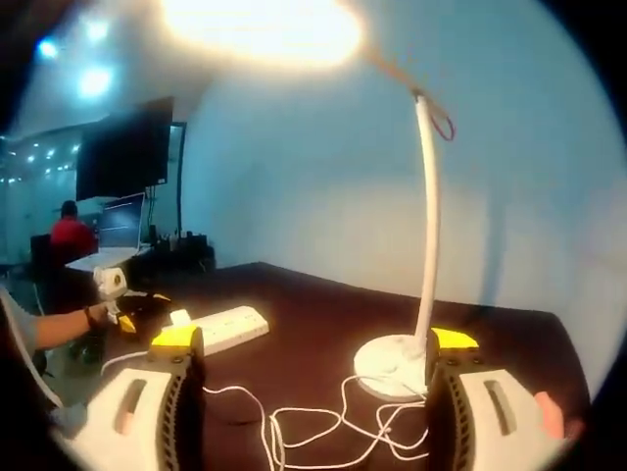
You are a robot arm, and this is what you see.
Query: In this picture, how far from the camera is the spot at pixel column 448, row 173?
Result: Roughly 41.2 cm from the viewpoint.
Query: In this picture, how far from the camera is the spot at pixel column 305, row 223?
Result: Roughly 75.2 cm from the viewpoint.
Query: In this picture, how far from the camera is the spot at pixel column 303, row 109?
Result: Roughly 69.1 cm from the viewpoint.
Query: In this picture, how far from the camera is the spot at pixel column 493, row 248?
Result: Roughly 35.5 cm from the viewpoint.
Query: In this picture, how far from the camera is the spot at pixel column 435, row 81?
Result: Roughly 36.8 cm from the viewpoint.
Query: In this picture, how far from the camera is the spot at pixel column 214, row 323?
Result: Roughly 32.9 cm from the viewpoint.
